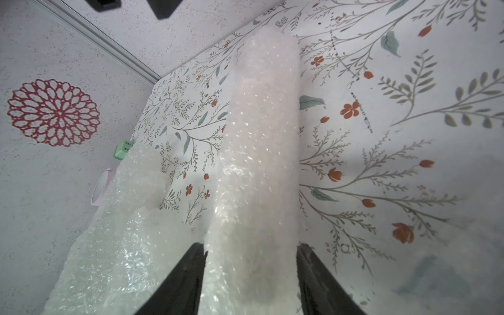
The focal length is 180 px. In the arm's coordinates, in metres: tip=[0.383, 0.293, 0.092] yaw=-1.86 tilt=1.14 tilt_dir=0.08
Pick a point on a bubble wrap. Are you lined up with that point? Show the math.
Bubble wrap: at (125, 254)
Spot straight below the gripper: (304, 260)
Gap right in the picture ≈ -0.136 m
Gap up in the picture ≈ 0.003 m
Picture right, in the arm's axes = (cos(yaw), sin(yaw)) = (cos(-1.86), sin(-1.86)) = (-0.285, -0.958)
Picture up, in the arm's axes = (-sin(yaw), cos(yaw)) = (0.958, -0.285)
Move = gap right * picture right + gap up * picture up = -0.136 * (-0.285, -0.958) + 0.003 * (0.958, -0.285) = (0.042, 0.129) m
Target = tip + move = (0.383, 0.293) + (0.042, 0.129) = (0.425, 0.422) m
Length of the move = sqrt(0.042^2 + 0.129^2) = 0.136 m
Lined up (within 0.02 m)? 0.136 >= 0.02, so no
